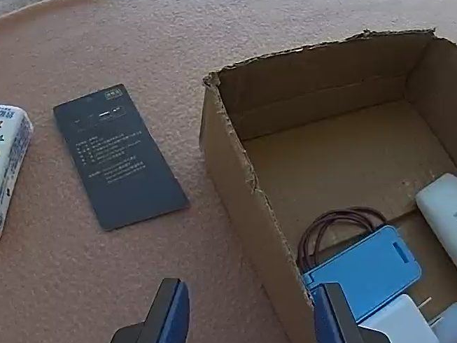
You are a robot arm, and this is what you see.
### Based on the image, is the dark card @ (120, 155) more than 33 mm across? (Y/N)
Y

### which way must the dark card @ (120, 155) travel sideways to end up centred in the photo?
right

